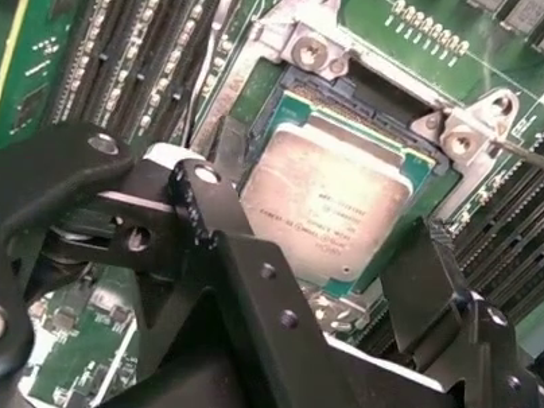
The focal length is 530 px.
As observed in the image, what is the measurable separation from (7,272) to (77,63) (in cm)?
8.6

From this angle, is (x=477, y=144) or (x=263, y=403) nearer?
(x=263, y=403)

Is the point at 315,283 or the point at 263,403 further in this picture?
the point at 315,283

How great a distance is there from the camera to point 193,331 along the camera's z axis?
9.2cm

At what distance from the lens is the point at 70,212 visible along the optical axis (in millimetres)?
101

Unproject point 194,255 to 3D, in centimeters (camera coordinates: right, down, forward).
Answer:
(-1.4, 0.9, 9.8)

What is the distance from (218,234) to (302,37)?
0.063 meters

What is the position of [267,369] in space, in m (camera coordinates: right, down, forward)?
(-0.001, 0.022, 0.069)

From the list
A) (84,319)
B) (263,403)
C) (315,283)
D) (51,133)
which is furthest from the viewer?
(84,319)

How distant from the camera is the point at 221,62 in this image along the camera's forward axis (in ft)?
0.456

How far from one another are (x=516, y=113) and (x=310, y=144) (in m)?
0.056

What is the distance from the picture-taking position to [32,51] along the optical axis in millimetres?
118

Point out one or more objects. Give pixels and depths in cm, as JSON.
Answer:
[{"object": "cpu", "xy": [331, 190], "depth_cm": 14.4}]

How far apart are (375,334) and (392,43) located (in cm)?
9.8

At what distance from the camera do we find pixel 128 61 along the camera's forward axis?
140mm

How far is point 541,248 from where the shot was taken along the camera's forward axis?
0.520 feet

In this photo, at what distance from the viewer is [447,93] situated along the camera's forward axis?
0.138 m

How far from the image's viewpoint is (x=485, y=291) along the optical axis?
0.168 m
